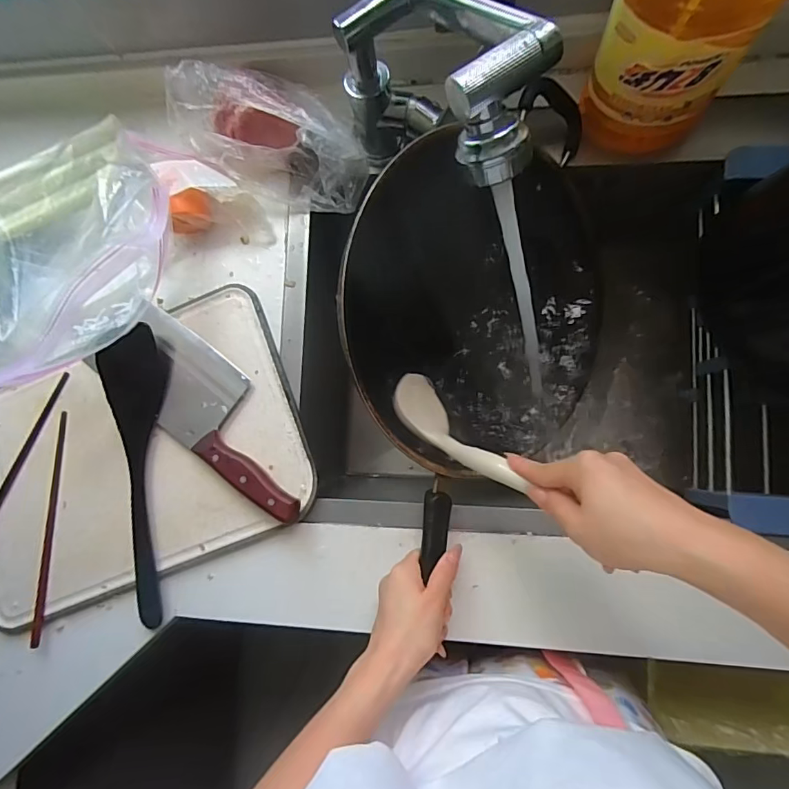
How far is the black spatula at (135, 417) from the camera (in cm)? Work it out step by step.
Edges: (114, 342), (162, 622)
Real size ~ 29.0 cm
Size in pixels = sqrt((162 - 114)**2 + (622 - 342)**2) = 284 px
Focal length ~ 470 px
Distance from the camera = focal length * real size / size in pixels = 470 * 29.0 / 284 = 48.0 cm
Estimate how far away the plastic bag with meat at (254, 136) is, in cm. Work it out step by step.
Edges: (164, 89), (368, 177)
Real size ~ 22.9 cm
Size in pixels = sqrt((368 - 164)**2 + (177 - 89)**2) = 222 px
Distance from the camera = focal length * real size / size in pixels = 470 * 22.9 / 222 = 48.5 cm
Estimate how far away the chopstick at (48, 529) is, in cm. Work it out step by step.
Edges: (66, 412), (34, 648)
Real size ~ 25.7 cm
Size in pixels = sqrt((66 - 34)**2 + (648 - 412)**2) = 238 px
Distance from the camera = focal length * real size / size in pixels = 470 * 25.7 / 238 = 50.8 cm
